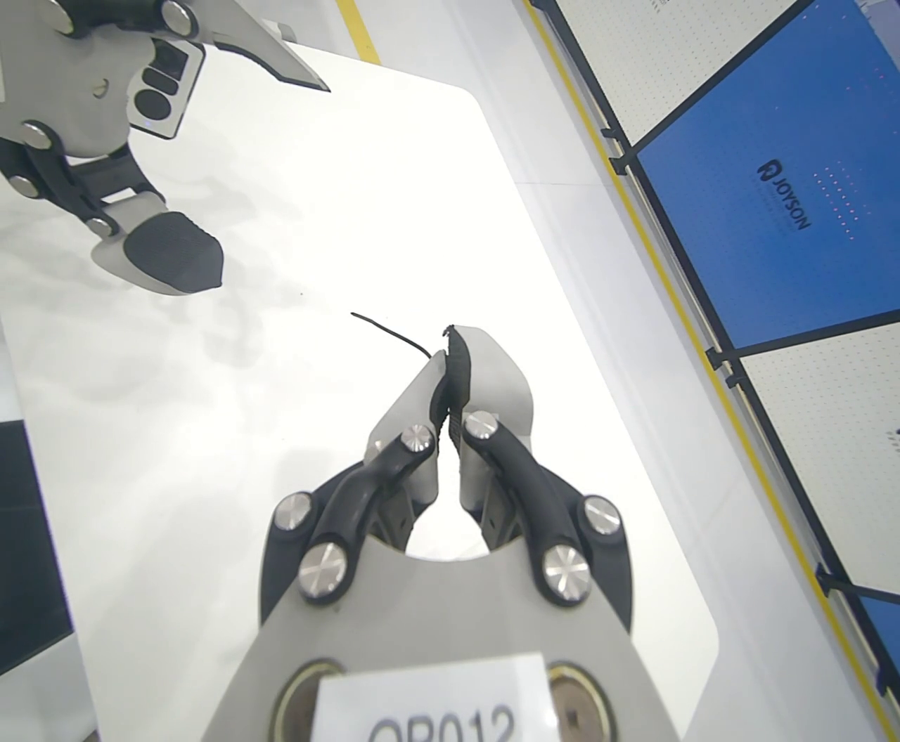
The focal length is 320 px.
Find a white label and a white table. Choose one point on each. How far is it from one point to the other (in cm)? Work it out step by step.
White label: at (436, 703), depth ≈ 4.4 cm
White table: at (562, 394), depth ≈ 45.4 cm
Difference across the image ≈ 15.7 cm
Depth difference = 45.4 − 4.4 = 41.0 cm
Distance = √(difference across the image² + depth difference²) = √(15.7² + 41.0²) = 43.9 cm
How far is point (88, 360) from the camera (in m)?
0.229
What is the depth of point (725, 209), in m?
1.790
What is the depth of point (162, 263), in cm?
15.9
